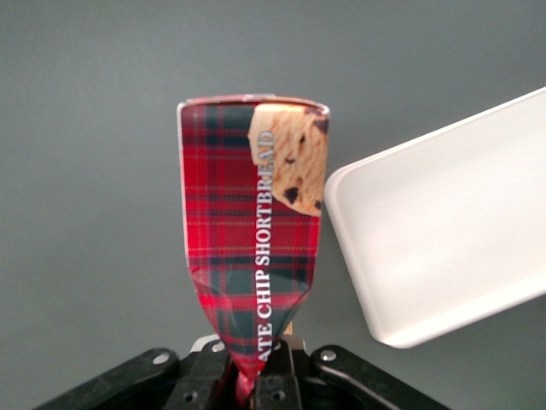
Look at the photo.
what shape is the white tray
rectangular with rounded corners

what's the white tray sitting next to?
It's next to the red tartan shortbread packet, on the packet's right.

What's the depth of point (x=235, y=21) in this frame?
32.1 cm

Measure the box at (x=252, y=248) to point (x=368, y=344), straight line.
36.4 cm

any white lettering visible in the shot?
Yes, there's white lettering visible.

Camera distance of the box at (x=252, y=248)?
11.5 cm

